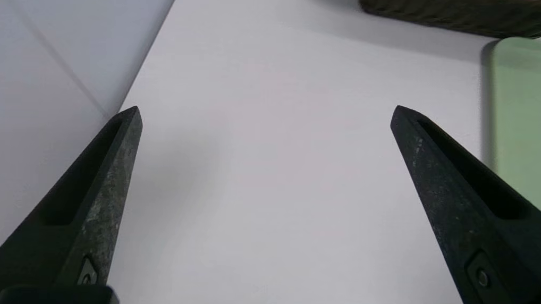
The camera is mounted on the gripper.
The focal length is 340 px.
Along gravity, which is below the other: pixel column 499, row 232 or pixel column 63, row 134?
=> pixel column 63, row 134
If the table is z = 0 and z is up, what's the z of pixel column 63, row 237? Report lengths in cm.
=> around 29.1 centimetres
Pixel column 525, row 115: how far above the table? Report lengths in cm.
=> around 0.0 centimetres
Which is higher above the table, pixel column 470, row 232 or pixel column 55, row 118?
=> pixel column 470, row 232
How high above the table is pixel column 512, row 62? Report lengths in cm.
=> around 0.0 centimetres
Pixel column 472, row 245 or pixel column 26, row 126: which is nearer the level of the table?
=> pixel column 26, row 126
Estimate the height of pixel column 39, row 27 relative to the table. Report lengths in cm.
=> around 13.5 centimetres
